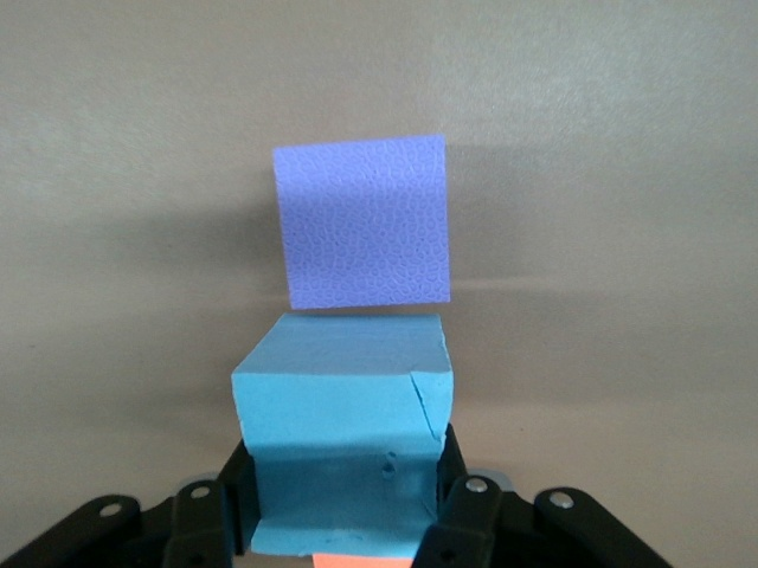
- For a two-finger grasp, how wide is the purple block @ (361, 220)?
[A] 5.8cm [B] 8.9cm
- A
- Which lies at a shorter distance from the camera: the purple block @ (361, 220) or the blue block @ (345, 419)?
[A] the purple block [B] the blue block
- B
